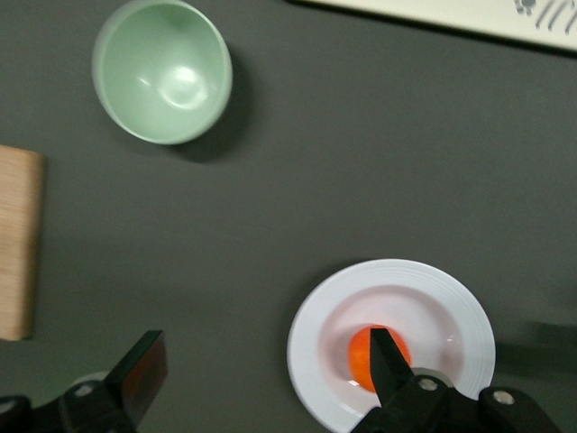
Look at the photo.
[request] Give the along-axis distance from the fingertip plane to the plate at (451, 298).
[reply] 20.6 centimetres along the approach axis.
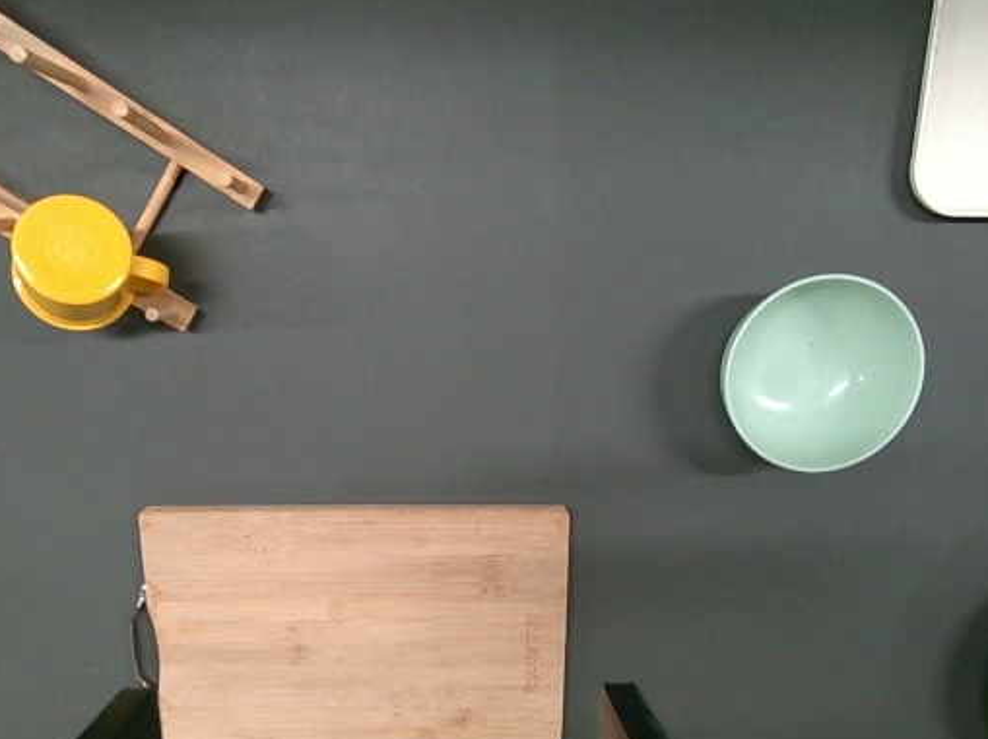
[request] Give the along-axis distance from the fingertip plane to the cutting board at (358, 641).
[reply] 42.1 centimetres along the approach axis.
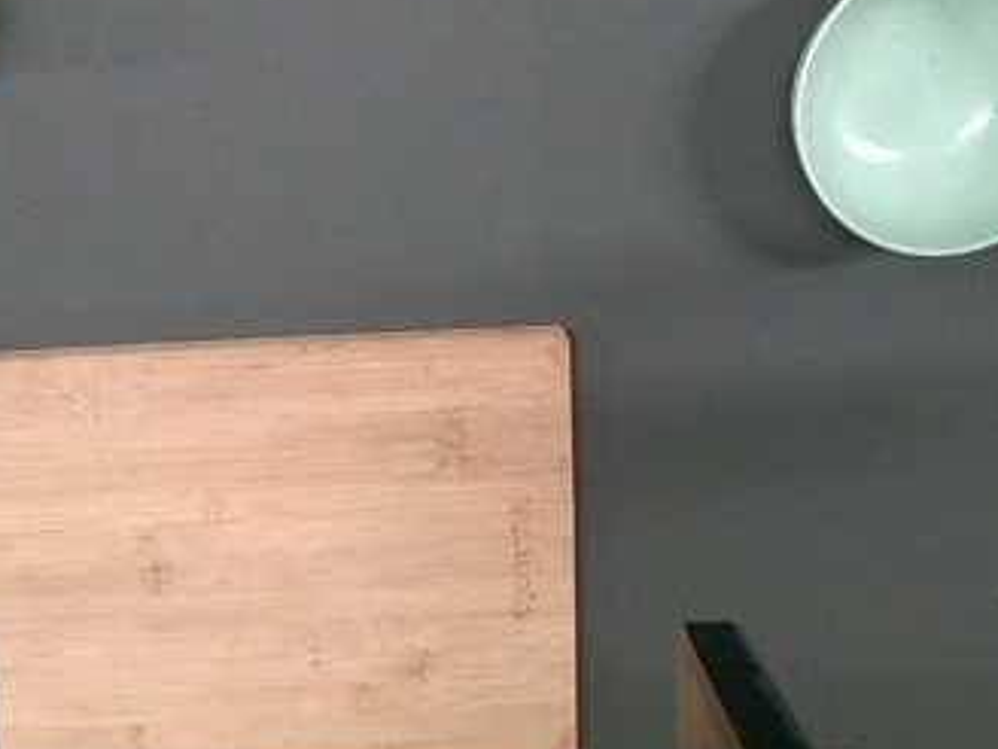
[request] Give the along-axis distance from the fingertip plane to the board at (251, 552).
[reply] 42.3 centimetres along the approach axis.
